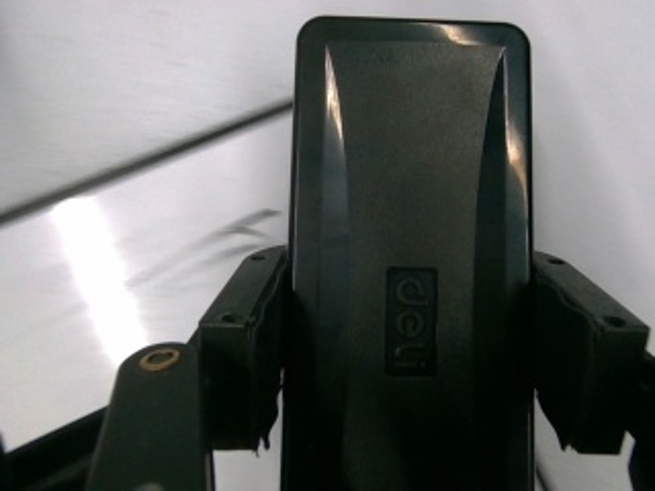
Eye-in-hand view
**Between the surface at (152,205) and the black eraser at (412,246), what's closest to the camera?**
Closer: the black eraser at (412,246)

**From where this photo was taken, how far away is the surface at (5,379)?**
It's 11.2 centimeters away.

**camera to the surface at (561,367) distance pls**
About 6.7 centimeters.

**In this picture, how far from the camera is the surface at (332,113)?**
Around 8.1 centimeters.

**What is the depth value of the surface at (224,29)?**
Roughly 12.4 centimeters from the viewpoint.

